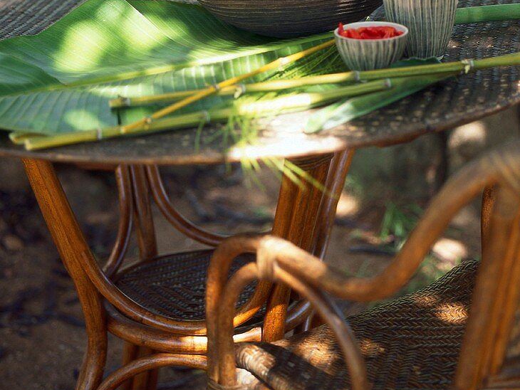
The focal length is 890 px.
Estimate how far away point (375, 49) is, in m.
1.505
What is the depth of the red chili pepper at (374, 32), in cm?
154.3
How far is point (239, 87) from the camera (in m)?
1.451
